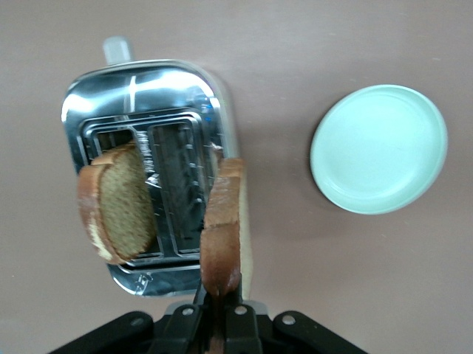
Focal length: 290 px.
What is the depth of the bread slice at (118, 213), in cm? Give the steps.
Actual size ~ 10.1 cm
Edges: (102, 155), (130, 258)
Apparent size = sqrt((130 - 102)**2 + (258 - 155)**2) = 107 px
Distance from the camera = focal length * actual size / apparent size = 290 * 10.1 / 107 = 27.4 cm
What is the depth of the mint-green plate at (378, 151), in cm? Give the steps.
Actual size ~ 20.0 cm
Edges: (329, 199), (428, 99)
Apparent size = sqrt((428 - 329)**2 + (199 - 99)**2) = 141 px
Distance from the camera = focal length * actual size / apparent size = 290 * 20.0 / 141 = 41.1 cm
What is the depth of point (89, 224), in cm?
23.6
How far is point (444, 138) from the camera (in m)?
0.420
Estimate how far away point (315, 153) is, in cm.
43.3
